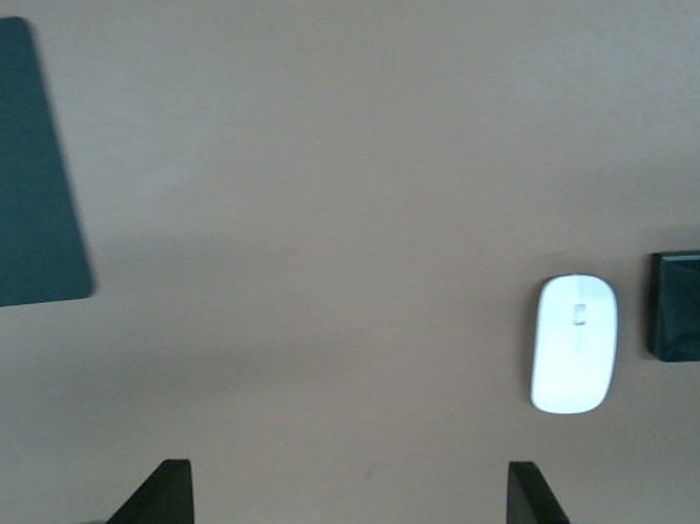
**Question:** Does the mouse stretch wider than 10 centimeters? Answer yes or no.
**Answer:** no

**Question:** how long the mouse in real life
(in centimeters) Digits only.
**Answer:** 11.0

